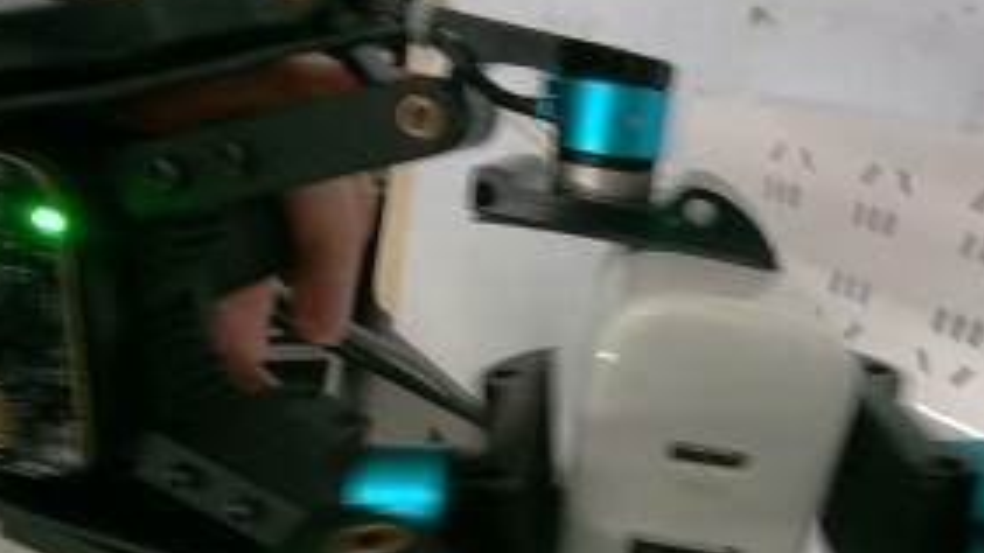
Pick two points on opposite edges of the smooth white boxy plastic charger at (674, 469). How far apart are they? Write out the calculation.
Physical span: about 3.0 cm
Opposite edges: (576, 439), (817, 513)
Span in the image = sqrt((817 - 576)^2 + (513 - 439)^2) = 252 px
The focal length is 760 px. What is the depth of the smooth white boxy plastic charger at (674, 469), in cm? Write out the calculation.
Depth = focal length * physical span / span in the image = 760 * 3.0 / 252 = 9.0 cm
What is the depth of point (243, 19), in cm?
10.0
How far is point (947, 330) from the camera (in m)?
0.246
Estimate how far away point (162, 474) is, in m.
0.112
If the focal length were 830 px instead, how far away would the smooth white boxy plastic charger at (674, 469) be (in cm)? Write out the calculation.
Depth = focal length * physical span / span in the image = 830 * 3.0 / 252 = 9.9 cm
